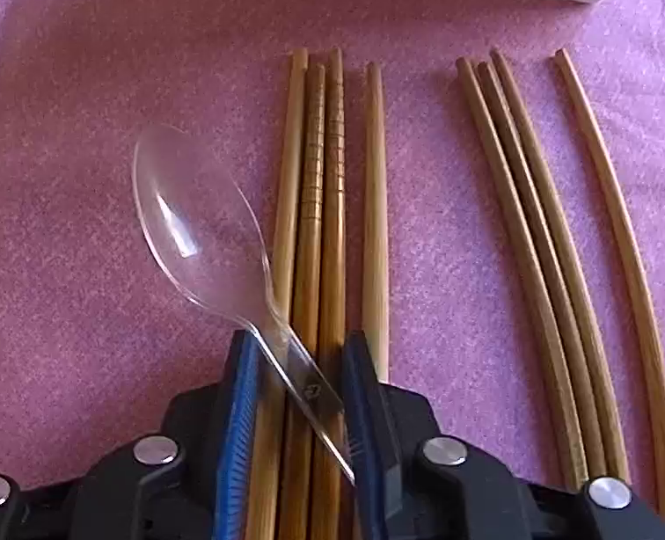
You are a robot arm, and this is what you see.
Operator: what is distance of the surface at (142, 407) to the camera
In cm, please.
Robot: 13.0 centimetres
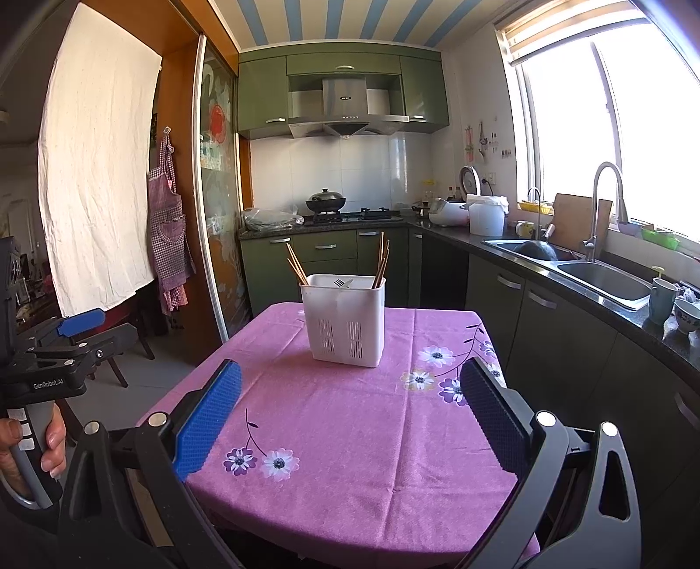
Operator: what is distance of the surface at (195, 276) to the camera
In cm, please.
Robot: 138.1 centimetres
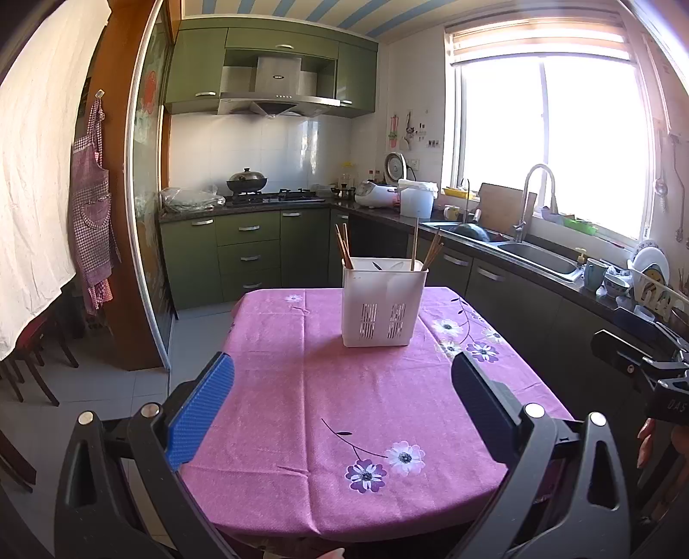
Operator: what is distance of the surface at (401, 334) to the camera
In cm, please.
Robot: 48.5 centimetres
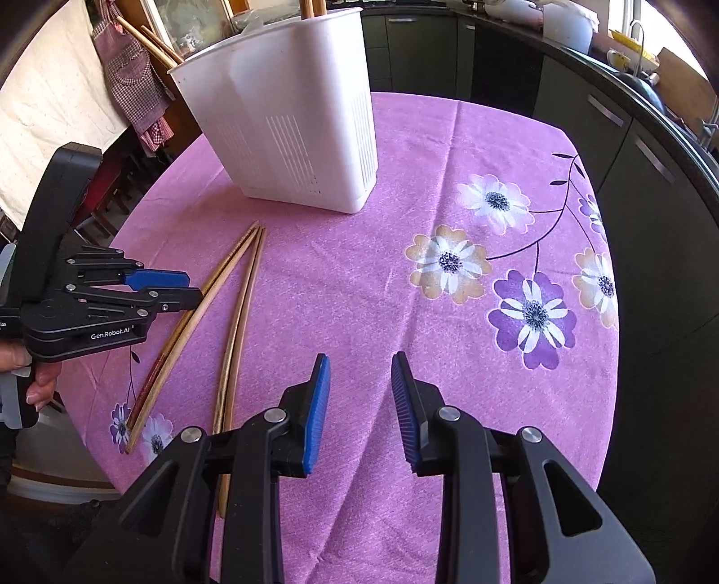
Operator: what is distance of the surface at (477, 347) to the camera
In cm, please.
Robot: 16.1 centimetres
